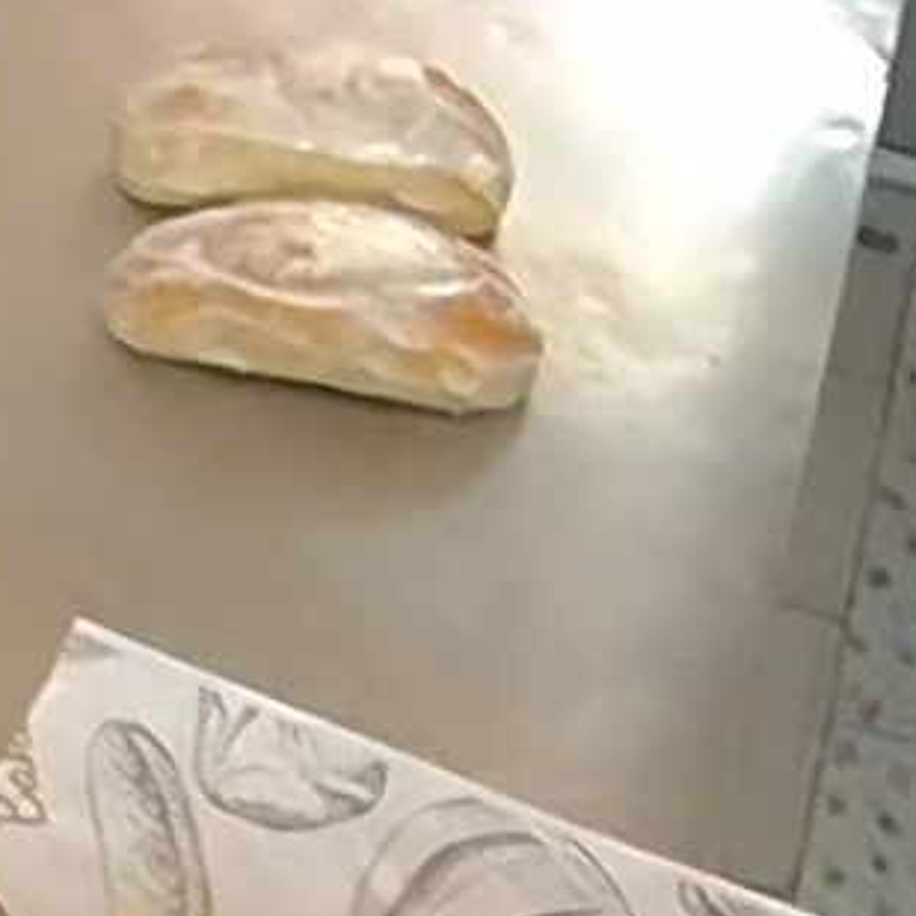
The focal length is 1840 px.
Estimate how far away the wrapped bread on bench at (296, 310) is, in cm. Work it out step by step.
Edge pixels: (111, 261), (541, 345)
Actual span ≈ 15.3 cm
Span in the image = √((541 − 111)² + (345 − 261)²) = 438 px
Depth = focal length × actual span / span in the image = 1840 × 15.3 / 438 = 64.3 cm
